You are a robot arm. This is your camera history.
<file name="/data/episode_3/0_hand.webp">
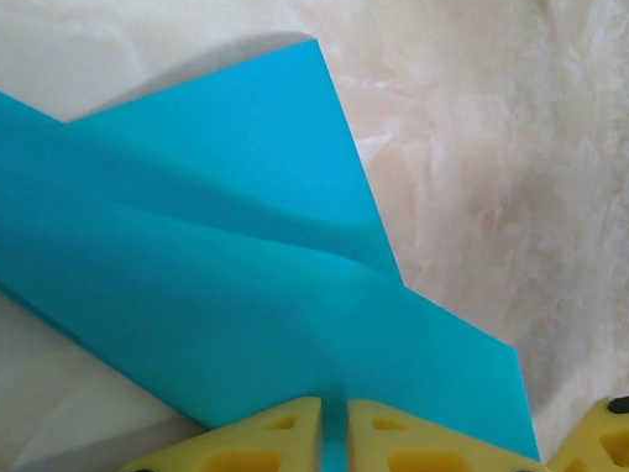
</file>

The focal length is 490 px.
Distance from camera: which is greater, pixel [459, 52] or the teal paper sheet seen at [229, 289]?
The farther one is pixel [459, 52].
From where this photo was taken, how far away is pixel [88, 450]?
Its depth is about 7.1 cm.
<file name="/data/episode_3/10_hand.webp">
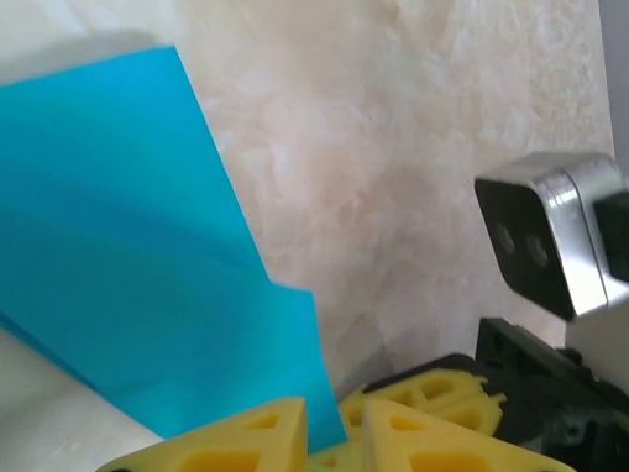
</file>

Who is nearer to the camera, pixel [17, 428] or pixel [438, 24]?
Pixel [17, 428], it seems.
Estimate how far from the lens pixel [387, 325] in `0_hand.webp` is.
10.3 cm, roughly.
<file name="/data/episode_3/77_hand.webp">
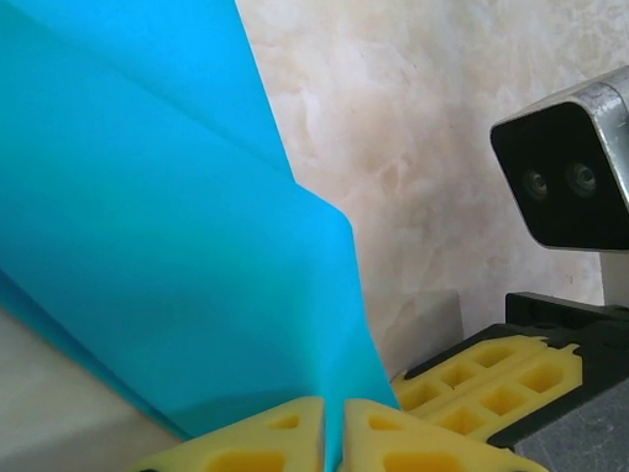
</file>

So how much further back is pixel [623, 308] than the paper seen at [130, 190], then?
by 5.8 cm
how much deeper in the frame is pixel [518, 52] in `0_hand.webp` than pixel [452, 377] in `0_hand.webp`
Something like 5.2 cm.
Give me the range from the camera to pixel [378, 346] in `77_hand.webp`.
Its depth is about 13.4 cm.
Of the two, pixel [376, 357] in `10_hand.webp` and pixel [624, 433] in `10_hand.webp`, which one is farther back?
Pixel [376, 357] in `10_hand.webp` lies farther out.
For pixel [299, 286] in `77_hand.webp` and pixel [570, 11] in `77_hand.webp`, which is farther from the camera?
Pixel [570, 11] in `77_hand.webp` is further.
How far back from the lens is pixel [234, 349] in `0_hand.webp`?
Close to 8.3 cm.
